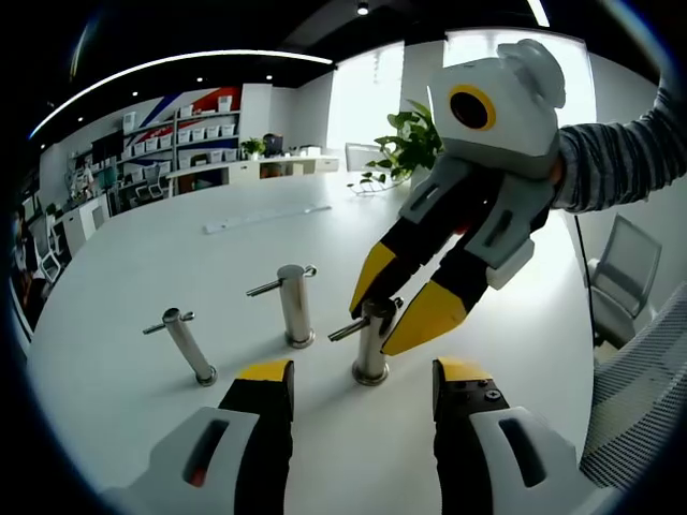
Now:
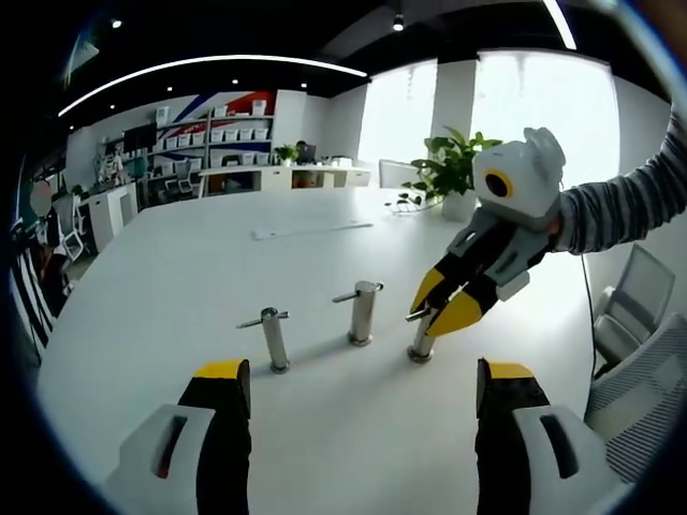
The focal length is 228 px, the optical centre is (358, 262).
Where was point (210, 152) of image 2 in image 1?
[178, 154]
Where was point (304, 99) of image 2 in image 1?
[270, 91]
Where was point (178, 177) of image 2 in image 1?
[148, 183]
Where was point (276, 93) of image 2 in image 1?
[241, 88]
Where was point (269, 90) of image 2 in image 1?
[235, 85]
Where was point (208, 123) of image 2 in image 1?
[175, 125]
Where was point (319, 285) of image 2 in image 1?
[261, 277]
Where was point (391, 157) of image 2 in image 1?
[358, 141]
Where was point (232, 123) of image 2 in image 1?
[198, 122]
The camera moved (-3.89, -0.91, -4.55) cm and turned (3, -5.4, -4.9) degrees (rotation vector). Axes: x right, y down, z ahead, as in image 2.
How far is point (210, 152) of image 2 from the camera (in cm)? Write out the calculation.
Match in image 1: (178, 154)
Lens distortion: too large to triangulate
Depth: about 364.0 cm
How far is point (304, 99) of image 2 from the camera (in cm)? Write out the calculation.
Match in image 1: (270, 91)
Lens distortion: too large to triangulate
Depth: about 433.8 cm
